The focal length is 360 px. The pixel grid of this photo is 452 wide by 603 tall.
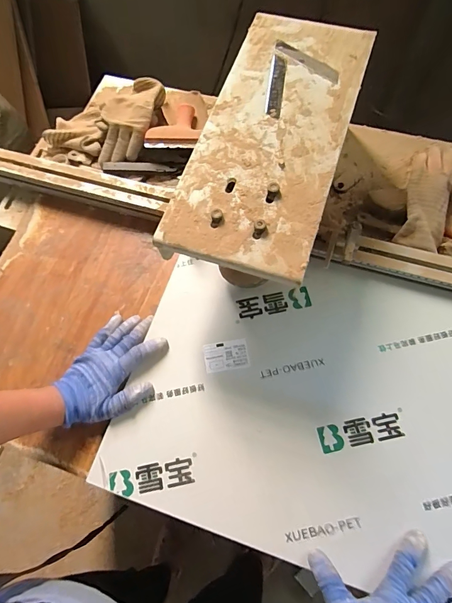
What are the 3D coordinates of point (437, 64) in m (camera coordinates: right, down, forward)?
(0.695, -0.779, 1.172)

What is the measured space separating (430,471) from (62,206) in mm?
674

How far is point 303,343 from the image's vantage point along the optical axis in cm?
49.0

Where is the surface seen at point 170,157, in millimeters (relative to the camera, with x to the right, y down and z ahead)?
(-94, -244, 611)

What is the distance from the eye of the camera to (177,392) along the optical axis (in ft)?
1.574

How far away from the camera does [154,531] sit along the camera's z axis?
3.634ft

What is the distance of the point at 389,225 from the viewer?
55.2 centimetres

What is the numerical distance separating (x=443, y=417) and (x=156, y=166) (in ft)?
1.857

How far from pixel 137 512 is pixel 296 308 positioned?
100.3 cm

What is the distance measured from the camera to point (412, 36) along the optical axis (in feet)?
3.808

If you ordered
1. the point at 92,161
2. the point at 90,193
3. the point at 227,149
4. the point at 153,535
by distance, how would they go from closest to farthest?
the point at 227,149
the point at 90,193
the point at 92,161
the point at 153,535

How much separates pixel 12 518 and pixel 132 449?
107.3cm

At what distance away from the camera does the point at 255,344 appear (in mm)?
494

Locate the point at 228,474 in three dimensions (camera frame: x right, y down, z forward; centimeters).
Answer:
(0.3, 21.6, 44.8)

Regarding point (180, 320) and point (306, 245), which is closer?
point (306, 245)

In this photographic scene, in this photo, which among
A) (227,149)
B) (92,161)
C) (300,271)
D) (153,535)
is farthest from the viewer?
(153,535)

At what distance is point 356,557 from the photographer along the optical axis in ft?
1.326

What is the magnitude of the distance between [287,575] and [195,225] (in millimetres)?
1168

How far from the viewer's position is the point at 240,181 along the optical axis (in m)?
0.388

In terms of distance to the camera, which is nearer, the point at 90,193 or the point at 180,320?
the point at 180,320

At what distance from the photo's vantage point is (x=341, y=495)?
1.411ft

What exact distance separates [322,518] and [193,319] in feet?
0.962

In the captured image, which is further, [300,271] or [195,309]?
[195,309]
